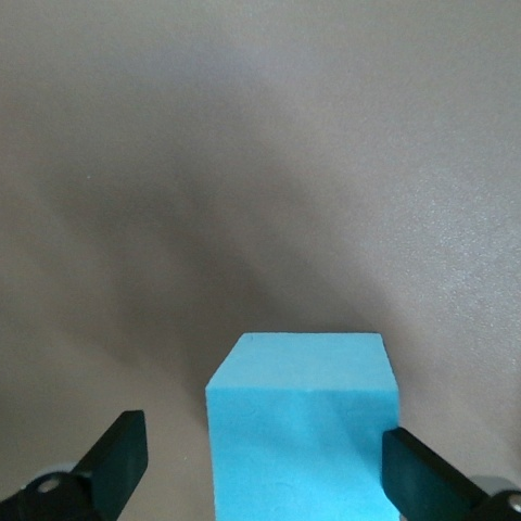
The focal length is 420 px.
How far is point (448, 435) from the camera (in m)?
0.183
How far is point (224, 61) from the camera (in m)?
0.170
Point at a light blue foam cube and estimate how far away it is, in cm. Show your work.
Pixel: (303, 404)
Edge pixels: (210, 427), (395, 427)
Size in pixels = 395 − 210 = 185 px
Actual size ≈ 5.6 cm
Depth = focal length × actual size / size in pixels = 420 × 5.6 / 185 = 12.7 cm
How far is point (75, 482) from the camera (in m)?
0.106
